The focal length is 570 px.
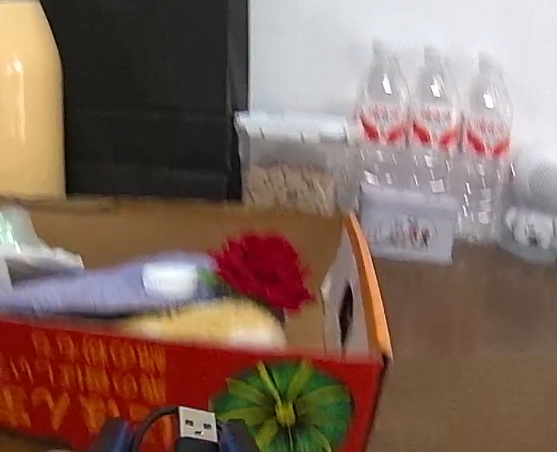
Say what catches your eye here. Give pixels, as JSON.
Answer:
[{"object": "black USB cable", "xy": [193, 446]}]

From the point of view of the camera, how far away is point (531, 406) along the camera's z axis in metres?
0.32

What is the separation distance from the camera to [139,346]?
0.22m

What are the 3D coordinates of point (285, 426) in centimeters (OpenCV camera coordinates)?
(0.5, 8.2, 22.8)

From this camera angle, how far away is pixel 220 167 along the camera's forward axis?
0.62m

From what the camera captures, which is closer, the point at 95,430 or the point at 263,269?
the point at 95,430

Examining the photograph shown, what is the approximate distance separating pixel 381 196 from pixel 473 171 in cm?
14.0

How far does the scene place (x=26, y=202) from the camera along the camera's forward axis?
0.45 m

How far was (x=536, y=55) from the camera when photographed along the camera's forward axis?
2.130ft

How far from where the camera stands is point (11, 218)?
40.7 cm

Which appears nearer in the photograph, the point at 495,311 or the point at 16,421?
the point at 16,421

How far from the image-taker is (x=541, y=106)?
26.11 inches

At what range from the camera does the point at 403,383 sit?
13.45 inches

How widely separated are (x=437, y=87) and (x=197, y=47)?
280 mm

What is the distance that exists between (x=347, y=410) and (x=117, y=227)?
0.28m

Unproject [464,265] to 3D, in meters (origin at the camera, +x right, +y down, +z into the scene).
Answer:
(0.201, 0.038, 0.593)

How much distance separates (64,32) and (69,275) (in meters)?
0.42

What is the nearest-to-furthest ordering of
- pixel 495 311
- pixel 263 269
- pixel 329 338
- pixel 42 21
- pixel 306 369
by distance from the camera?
1. pixel 306 369
2. pixel 263 269
3. pixel 329 338
4. pixel 495 311
5. pixel 42 21
